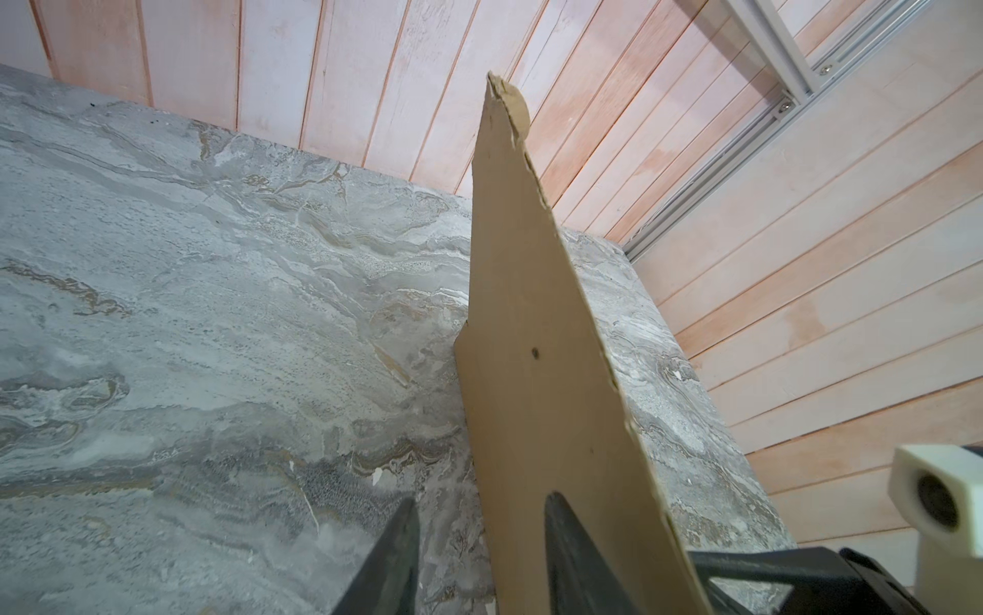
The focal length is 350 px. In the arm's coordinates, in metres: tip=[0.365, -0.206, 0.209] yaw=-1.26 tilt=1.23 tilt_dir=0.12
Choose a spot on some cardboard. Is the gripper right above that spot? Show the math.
Cardboard: pixel (551, 432)
Spot straight below the gripper: (331, 591)
Error right in the picture ≈ 0.033 m
Error up in the picture ≈ 0.030 m
Picture right, in the arm's axes = (cos(yaw), sin(yaw)) = (cos(-1.26), sin(-1.26)) = (0.306, -0.952)
Picture up, in the arm's axes = (-sin(yaw), cos(yaw)) = (0.952, 0.306)
Move = error right × picture right + error up × picture up = 0.033 × (0.306, -0.952) + 0.030 × (0.952, 0.306) = (0.039, -0.022) m
Goal = tip + move = (0.365, -0.206) + (0.039, -0.022) = (0.404, -0.228) m
Distance to move = √(0.039² + (-0.022)²) = 0.045 m
Lined up (within 0.02 m)? 0.045 ≥ 0.02, so no
